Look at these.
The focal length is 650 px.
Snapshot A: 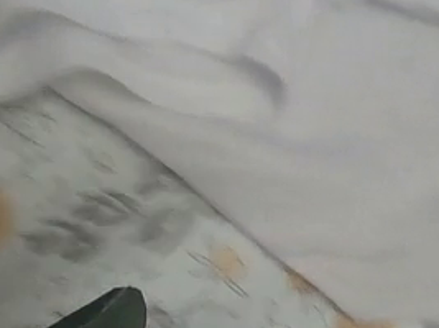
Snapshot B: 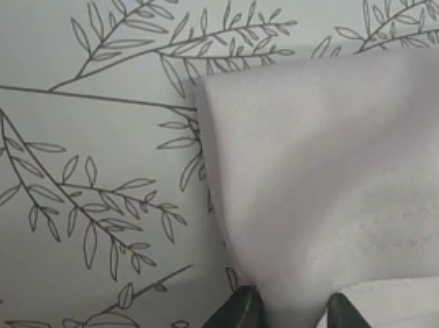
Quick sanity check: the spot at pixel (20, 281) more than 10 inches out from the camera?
No.
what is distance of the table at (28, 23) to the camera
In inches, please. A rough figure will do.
5 inches.
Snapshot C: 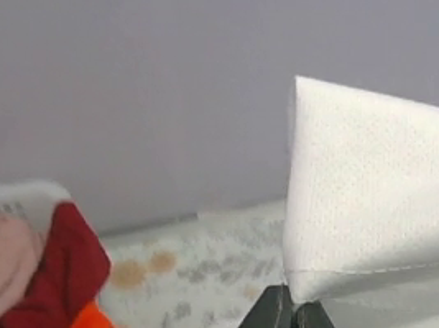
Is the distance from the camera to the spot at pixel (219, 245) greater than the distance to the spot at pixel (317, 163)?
Yes.
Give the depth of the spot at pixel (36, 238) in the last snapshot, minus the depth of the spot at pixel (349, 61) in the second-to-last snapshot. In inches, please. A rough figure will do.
18 inches.
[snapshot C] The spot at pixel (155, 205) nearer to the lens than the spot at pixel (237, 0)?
No.
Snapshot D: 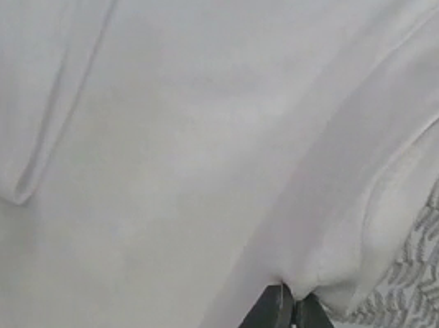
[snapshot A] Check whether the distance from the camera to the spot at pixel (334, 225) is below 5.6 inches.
No.
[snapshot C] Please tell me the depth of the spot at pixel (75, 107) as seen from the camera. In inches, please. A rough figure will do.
25 inches.
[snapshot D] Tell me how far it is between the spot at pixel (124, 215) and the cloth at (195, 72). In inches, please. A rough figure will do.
3 inches.
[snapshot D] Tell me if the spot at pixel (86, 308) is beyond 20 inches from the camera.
No.
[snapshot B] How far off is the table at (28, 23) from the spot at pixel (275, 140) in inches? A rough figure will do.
2 inches.
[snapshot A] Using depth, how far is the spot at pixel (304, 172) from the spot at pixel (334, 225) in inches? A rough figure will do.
1 inch.
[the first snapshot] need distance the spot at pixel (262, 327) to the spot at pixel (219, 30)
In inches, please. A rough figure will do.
5 inches.
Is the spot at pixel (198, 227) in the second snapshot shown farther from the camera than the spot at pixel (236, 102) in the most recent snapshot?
No.
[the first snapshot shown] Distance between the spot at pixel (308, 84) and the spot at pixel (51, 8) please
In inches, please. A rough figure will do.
4 inches.
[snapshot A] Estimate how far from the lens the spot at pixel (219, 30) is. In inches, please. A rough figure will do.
11 inches.
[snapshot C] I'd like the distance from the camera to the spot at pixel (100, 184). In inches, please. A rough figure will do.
28 inches.
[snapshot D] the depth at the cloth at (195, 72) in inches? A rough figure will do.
12 inches.
